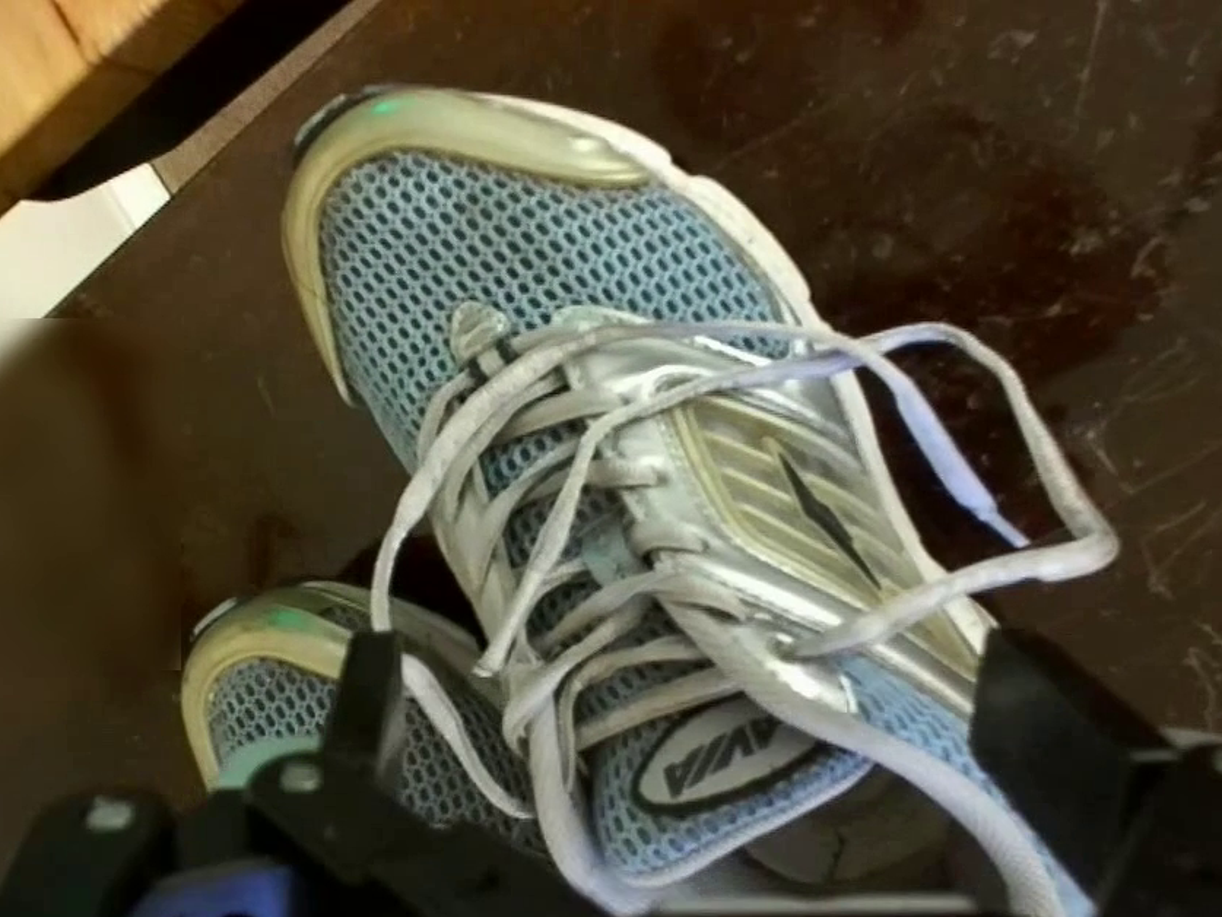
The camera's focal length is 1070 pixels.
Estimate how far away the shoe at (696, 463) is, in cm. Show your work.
Physical size: about 14.7 cm
Opposite edges: (683, 884), (706, 179)
Apparent size = sqrt((706 - 683)^2 + (884 - 179)^2) = 705 px
Depth = focal length * physical size / apparent size = 1070 * 14.7 / 705 = 22.3 cm
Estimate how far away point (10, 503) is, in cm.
38.2
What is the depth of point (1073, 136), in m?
0.24
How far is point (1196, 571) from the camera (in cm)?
25.1
